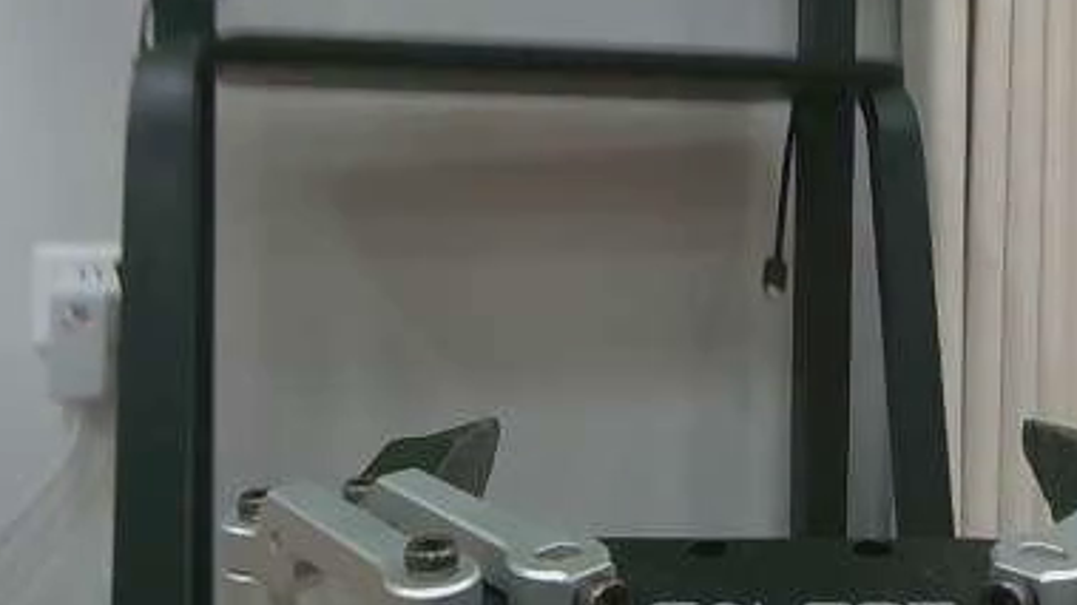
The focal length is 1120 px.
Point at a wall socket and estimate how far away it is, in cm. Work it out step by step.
Position in the image: (75, 316)
Endpoints: (75, 242), (75, 404)
Apparent span = 404 - 242 = 162 px
Real span ~ 13.1 cm
Depth = focal length * real span / apparent span = 1120 * 13.1 / 162 = 90.6 cm
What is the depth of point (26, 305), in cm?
90.0
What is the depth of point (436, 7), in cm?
98.9
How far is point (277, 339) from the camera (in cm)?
96.0
